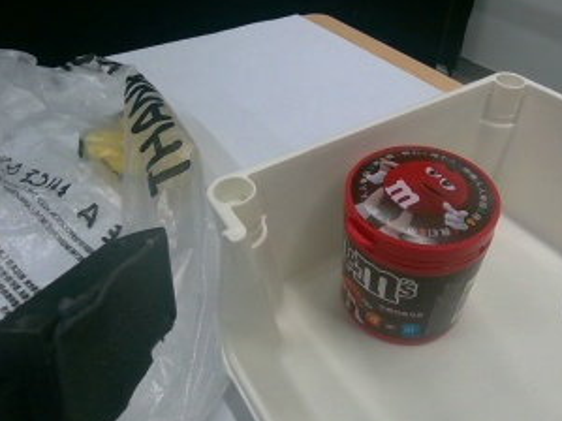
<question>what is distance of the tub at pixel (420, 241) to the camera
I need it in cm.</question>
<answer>15.1 centimetres</answer>
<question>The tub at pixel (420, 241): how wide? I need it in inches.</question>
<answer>2.3 inches</answer>
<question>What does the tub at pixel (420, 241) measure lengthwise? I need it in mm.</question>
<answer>92 millimetres</answer>
